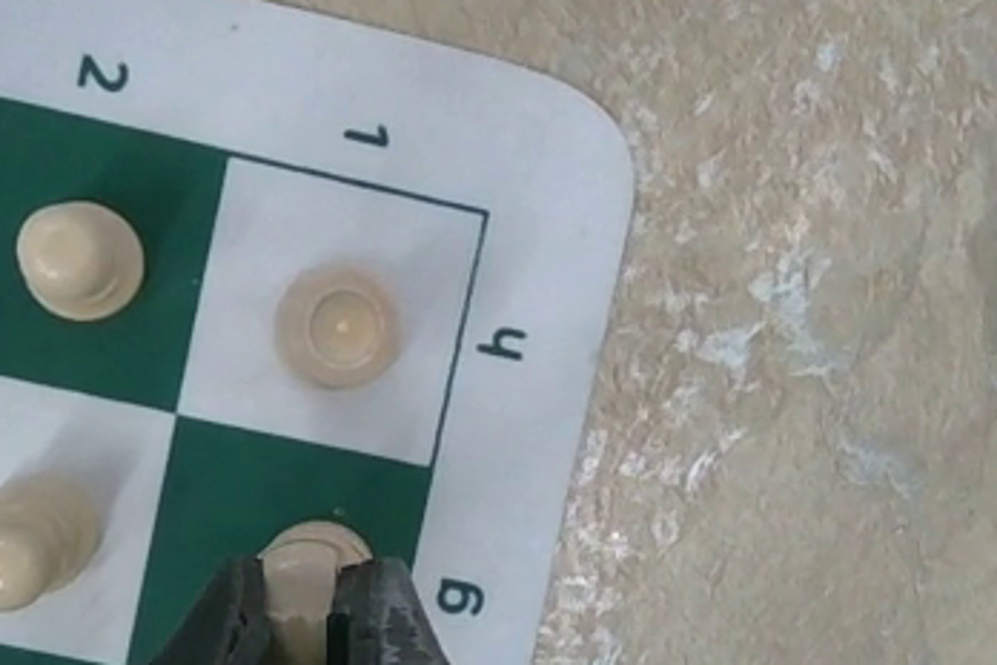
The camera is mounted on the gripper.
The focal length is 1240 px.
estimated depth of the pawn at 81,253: 6.4 in.
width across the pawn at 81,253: 0.6 in.
